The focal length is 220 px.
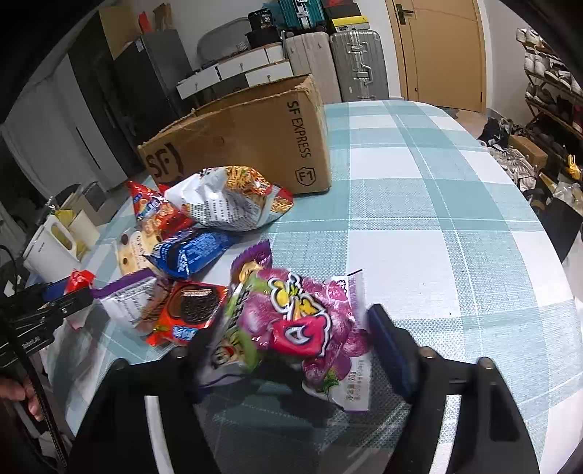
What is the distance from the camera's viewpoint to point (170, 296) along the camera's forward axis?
0.14 metres

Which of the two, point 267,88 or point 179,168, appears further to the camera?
point 267,88

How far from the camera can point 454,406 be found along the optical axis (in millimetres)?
77

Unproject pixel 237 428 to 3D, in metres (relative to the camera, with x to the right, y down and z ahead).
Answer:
(-0.038, 0.103, 0.097)

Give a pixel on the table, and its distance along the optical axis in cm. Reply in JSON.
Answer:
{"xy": [437, 204], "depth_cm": 16.9}

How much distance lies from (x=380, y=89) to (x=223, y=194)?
1638 millimetres

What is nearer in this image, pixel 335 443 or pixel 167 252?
pixel 335 443

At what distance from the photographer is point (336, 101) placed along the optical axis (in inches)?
53.32

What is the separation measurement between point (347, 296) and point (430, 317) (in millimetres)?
57

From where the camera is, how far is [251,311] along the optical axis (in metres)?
0.08

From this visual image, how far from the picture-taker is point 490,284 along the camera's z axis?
113mm

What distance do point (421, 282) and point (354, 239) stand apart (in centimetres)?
6.1

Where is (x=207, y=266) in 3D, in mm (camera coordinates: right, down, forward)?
(-83, 13, 184)

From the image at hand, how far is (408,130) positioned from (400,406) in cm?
33.9

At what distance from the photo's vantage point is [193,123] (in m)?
0.16

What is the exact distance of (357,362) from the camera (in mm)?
87

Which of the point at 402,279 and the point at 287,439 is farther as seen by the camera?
the point at 402,279

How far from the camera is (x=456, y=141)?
0.766ft
